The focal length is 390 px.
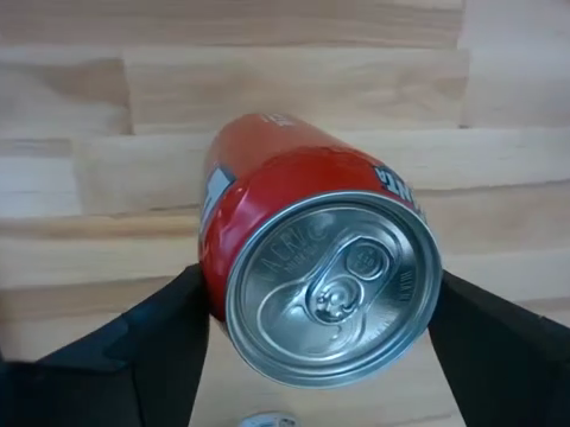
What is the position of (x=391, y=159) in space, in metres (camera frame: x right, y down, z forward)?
(0.066, -0.033, 0.238)

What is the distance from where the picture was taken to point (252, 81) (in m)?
0.210

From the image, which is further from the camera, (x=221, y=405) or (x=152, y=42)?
(x=221, y=405)

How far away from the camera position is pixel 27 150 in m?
0.207

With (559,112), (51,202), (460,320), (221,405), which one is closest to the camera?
(460,320)

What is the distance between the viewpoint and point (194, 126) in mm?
215

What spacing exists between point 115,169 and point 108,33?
0.231 ft

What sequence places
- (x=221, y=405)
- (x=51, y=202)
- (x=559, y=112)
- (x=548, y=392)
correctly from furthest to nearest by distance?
(x=221, y=405)
(x=559, y=112)
(x=51, y=202)
(x=548, y=392)

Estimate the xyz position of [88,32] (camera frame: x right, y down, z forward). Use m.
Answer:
(-0.098, -0.091, 0.191)

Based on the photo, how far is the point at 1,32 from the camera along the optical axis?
0.610ft

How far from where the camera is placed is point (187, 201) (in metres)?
0.230

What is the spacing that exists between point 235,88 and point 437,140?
0.126m

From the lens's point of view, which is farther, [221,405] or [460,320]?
[221,405]

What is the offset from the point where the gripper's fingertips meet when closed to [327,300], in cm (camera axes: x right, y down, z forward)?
(0.1, 0.1, -1.6)

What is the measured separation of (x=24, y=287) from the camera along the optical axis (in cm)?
23.6

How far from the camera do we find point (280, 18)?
0.201 m

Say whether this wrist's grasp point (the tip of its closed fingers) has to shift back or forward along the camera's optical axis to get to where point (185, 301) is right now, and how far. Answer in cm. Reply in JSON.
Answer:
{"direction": "back", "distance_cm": 2.8}

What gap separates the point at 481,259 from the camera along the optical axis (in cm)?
27.6

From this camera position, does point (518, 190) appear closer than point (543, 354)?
No

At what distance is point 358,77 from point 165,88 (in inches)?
4.18

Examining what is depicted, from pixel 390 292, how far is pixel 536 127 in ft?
0.696

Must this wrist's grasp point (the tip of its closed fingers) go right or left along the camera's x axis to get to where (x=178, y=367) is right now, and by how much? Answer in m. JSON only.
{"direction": "left", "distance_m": 0.031}

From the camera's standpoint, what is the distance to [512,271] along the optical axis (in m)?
0.284

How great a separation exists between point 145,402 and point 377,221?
0.059 metres

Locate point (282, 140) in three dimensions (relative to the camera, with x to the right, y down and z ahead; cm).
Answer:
(-0.1, -2.2, 11.8)

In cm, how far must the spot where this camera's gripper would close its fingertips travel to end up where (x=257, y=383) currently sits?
21.4

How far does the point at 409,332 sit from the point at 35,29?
8.50 inches
